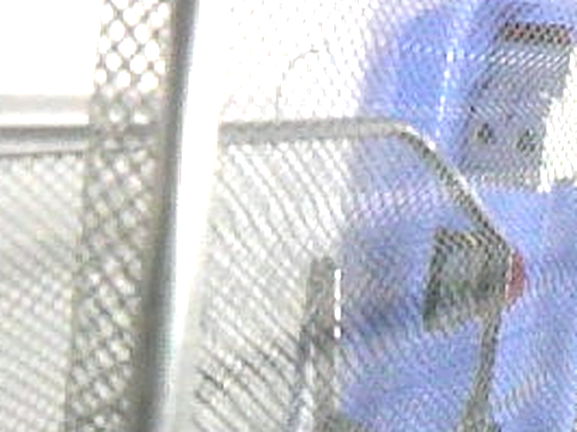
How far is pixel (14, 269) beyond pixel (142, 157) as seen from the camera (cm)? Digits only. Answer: 15.7
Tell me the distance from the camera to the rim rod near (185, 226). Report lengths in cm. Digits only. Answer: 9.7
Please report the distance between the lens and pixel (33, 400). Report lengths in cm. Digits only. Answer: 26.9
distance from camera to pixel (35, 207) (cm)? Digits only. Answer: 25.7
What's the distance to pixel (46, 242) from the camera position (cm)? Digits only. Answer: 26.3
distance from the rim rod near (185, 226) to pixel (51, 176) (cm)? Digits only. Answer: 17.1
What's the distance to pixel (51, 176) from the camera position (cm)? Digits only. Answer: 26.0
